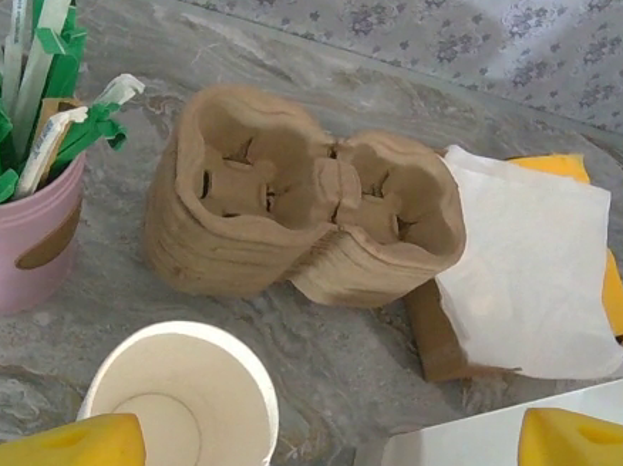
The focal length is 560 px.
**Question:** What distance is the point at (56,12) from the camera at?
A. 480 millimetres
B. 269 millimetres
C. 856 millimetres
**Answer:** B

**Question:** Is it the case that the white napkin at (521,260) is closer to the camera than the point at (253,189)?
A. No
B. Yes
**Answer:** A

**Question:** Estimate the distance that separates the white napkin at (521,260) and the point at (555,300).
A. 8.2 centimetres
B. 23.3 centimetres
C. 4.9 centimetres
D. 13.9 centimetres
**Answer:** C

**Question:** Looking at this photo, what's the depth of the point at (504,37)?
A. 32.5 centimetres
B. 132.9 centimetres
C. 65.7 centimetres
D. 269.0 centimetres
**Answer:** C

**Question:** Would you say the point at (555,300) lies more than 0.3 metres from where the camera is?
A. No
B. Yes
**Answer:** B

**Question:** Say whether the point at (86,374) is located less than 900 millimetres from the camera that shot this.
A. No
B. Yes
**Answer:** B

